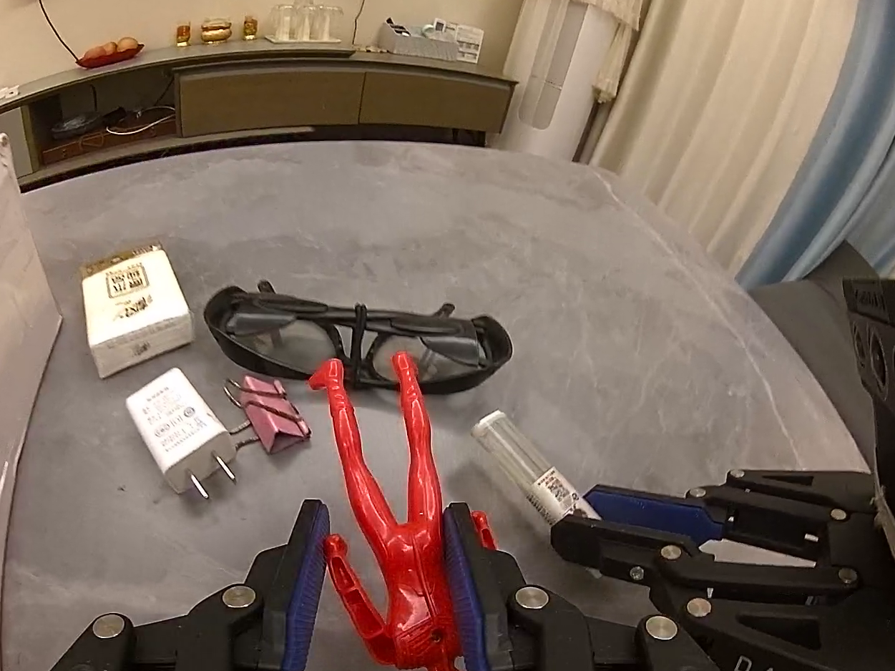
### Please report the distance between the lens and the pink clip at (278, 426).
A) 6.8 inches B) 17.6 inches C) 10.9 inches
A) 6.8 inches

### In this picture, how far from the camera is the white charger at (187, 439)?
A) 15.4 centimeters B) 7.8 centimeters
A) 15.4 centimeters

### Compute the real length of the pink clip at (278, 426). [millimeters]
36 millimeters

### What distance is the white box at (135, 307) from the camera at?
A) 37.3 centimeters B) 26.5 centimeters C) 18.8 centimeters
C) 18.8 centimeters

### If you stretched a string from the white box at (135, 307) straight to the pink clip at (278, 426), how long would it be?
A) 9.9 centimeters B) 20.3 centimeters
A) 9.9 centimeters

